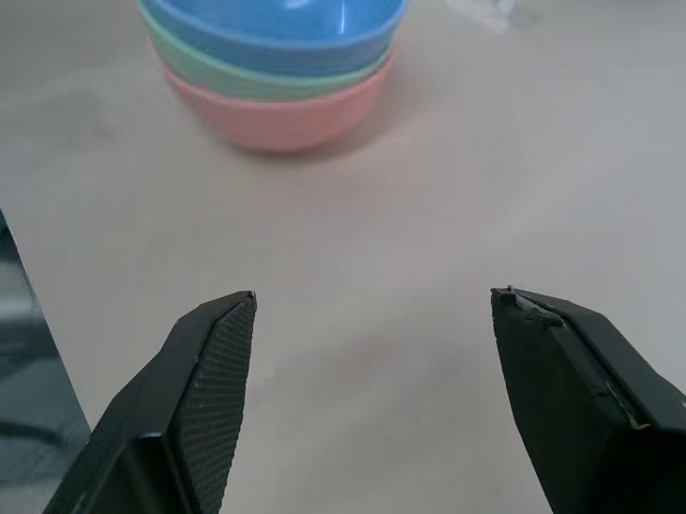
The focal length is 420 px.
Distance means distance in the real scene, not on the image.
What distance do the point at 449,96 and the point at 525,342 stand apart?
26.0 cm

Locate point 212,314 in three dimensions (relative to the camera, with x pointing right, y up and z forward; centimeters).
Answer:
(-2.4, -1.1, 8.0)

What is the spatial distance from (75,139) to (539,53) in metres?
0.354

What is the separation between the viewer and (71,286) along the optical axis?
211 millimetres

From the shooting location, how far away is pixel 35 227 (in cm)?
22.7

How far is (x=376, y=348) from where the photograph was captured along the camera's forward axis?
0.181 metres

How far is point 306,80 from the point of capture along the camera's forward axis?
0.649ft

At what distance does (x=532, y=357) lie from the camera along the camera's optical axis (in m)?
0.079

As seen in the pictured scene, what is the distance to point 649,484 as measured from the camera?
0.057 metres

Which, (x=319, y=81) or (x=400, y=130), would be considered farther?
(x=400, y=130)

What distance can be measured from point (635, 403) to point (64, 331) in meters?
0.222

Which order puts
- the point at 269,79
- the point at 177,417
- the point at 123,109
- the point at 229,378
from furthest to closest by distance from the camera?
1. the point at 123,109
2. the point at 269,79
3. the point at 229,378
4. the point at 177,417

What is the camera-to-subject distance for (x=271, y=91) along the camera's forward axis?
20.0 cm

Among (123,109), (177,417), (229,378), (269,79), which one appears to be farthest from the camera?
(123,109)

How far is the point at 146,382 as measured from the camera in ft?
0.206

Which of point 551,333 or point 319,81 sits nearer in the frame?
point 551,333

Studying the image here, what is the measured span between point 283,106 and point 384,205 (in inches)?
3.14

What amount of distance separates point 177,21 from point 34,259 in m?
0.141

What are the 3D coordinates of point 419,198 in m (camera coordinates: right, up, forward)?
(0.049, 0.035, 0.252)

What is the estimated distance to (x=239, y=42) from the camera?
7.00 inches

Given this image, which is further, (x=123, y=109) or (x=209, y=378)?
(x=123, y=109)

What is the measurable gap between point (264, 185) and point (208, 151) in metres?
0.045

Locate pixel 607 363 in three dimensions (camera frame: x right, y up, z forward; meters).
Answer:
(0.041, -0.016, 0.063)
